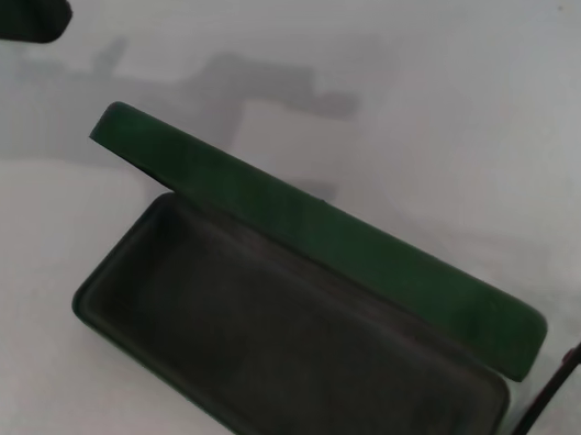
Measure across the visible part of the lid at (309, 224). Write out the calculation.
True span ≈ 16.5 cm
Edge pixels: (106, 111), (538, 352)
Span in pixels = √((538 - 106)² + (352 - 111)²) = 495 px
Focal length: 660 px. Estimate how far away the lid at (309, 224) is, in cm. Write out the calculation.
Depth = focal length × true span / span in pixels = 660 × 16.5 / 495 = 22.0 cm
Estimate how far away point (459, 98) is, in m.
0.331
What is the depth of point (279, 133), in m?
0.333
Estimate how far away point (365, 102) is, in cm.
33.7
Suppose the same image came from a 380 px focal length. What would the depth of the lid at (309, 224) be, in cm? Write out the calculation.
Depth = focal length × true span / span in pixels = 380 × 16.5 / 495 = 12.7 cm
